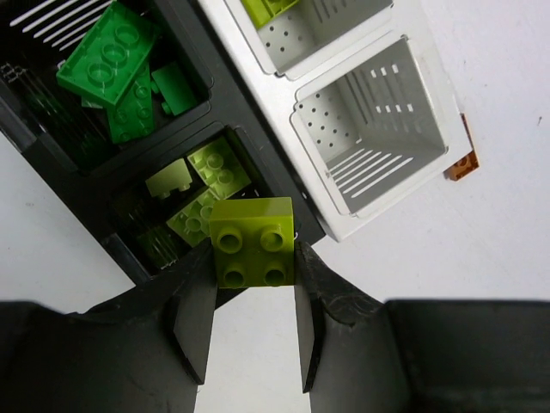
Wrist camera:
Euclidean distance the black container at [273, 184] to the lime lego at [251, 240]:
7 centimetres.
Euclidean distance pixel [395, 94] to the white container at [434, 86]:
3 centimetres.
Euclidean distance pixel [182, 41] to pixel [208, 151]:
11 centimetres.
Euclidean distance pixel [138, 174] to pixel [220, 311]:
22 centimetres.
